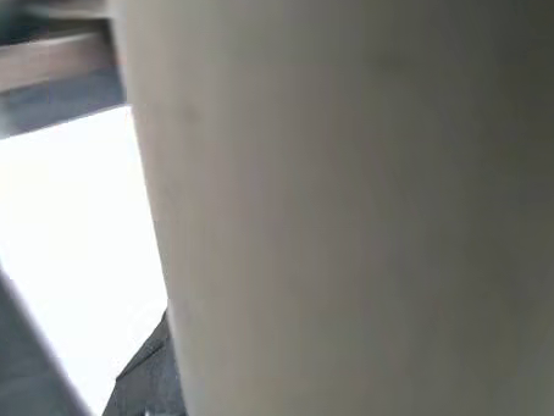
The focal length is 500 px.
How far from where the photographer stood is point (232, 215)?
0.148 feet

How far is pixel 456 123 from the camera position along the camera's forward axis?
0.037m

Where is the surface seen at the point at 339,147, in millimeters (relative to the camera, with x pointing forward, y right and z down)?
(39, 5, -5)

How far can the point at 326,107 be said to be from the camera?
3.7 cm

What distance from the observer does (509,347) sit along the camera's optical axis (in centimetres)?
4.7

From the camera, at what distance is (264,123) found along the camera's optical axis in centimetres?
3.9

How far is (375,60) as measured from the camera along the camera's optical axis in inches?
1.39

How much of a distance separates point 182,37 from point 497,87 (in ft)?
0.080

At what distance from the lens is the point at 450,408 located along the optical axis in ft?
0.169

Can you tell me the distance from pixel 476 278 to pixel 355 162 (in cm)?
1.5

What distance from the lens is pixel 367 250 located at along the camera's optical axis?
43 millimetres

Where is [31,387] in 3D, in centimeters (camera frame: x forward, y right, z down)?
(26.2, -12.9, 9.4)

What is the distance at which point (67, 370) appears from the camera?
254 millimetres

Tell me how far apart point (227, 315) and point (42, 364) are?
264 millimetres

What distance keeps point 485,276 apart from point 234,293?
0.077 feet

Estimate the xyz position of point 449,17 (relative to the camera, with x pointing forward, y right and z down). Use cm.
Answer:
(3.4, 1.2, -1.3)

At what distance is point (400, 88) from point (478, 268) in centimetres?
1.8
